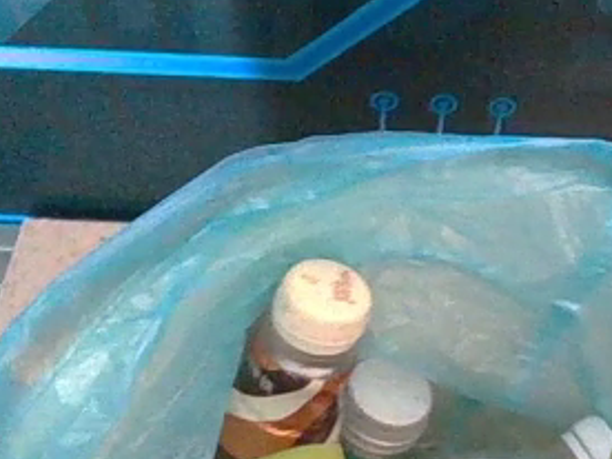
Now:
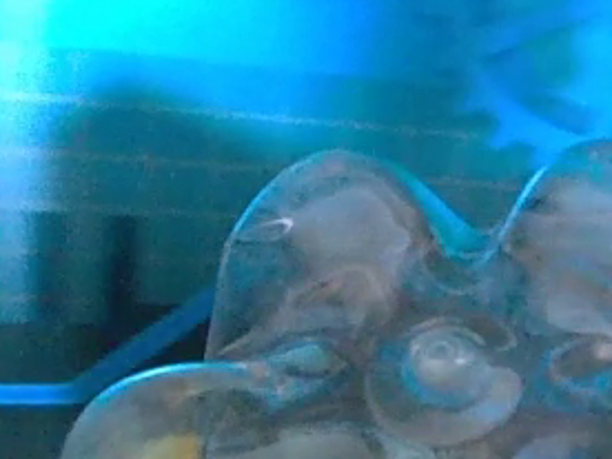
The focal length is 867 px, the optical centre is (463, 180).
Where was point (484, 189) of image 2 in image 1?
out of view
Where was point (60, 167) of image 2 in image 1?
out of view
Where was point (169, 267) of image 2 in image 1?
out of view
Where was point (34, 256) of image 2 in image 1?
out of view
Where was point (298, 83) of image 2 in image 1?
out of view
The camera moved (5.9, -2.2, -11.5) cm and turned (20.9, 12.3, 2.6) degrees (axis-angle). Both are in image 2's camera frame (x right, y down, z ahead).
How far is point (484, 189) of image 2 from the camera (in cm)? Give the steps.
In image 1: out of view, so can't triangulate
Depth ≈ 57.0 cm
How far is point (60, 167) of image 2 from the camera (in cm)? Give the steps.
In image 1: out of view, so can't triangulate
Depth ≈ 49.3 cm
